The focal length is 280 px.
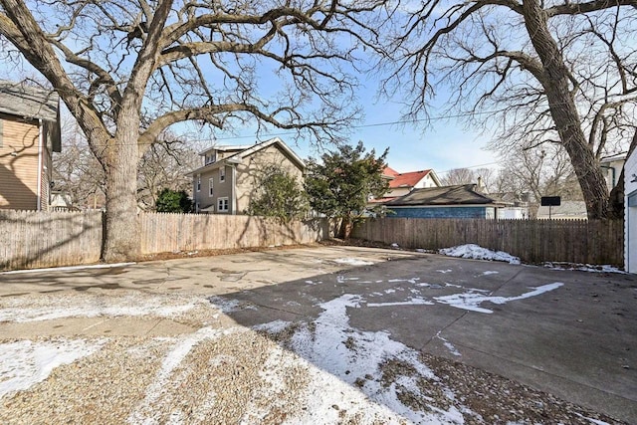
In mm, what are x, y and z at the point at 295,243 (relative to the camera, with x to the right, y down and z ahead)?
(-1264, 1668, 15375)

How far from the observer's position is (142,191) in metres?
24.3

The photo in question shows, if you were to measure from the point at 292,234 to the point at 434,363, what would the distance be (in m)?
12.9

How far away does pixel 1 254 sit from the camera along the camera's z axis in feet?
23.8

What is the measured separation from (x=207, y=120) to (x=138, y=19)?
4.33 meters

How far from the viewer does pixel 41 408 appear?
6.40 ft

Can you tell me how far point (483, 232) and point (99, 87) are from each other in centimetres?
1551

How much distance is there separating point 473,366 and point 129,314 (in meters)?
4.24

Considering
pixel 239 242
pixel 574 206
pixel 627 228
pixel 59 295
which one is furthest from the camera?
pixel 574 206

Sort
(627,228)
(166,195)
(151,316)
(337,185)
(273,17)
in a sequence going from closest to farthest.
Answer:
1. (151,316)
2. (627,228)
3. (273,17)
4. (337,185)
5. (166,195)

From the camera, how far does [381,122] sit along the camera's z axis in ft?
50.6

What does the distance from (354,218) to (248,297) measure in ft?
39.0

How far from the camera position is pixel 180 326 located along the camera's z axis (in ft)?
11.4

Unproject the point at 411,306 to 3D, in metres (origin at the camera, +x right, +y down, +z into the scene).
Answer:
(1.48, 1.49, 4.52)

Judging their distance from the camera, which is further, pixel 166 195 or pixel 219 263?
pixel 166 195

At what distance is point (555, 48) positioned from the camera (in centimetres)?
902

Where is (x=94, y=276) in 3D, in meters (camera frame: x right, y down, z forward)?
(-5.20, 1.48, 6.59)

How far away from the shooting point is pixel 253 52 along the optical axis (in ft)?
36.3

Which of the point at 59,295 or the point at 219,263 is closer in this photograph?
the point at 59,295

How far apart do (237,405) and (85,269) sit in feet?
25.6

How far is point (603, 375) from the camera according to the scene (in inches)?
101

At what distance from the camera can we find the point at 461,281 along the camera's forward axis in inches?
259

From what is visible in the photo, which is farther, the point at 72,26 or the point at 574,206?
the point at 574,206
